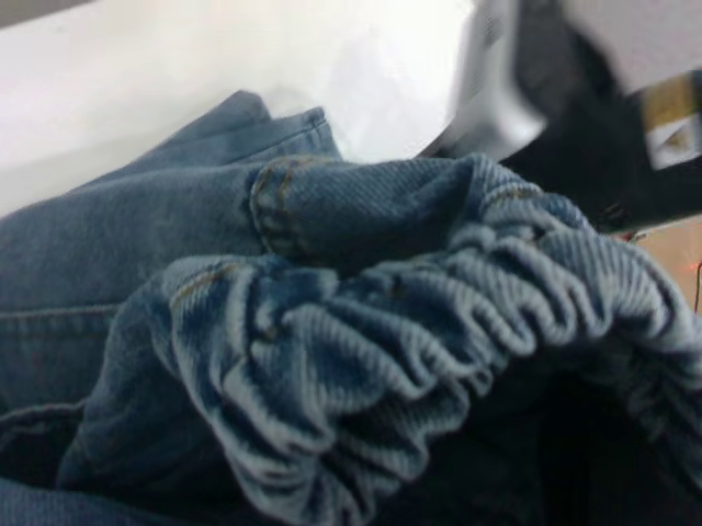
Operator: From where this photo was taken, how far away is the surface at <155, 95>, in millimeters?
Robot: about 375 millimeters
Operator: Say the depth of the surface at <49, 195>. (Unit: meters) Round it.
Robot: about 0.32 meters
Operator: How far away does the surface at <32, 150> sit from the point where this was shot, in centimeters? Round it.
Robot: about 32 centimeters
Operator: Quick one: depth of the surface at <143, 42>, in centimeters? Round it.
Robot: about 38 centimeters
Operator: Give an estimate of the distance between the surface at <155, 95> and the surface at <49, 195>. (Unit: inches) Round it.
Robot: about 4 inches
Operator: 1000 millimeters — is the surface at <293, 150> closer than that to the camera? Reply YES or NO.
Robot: YES
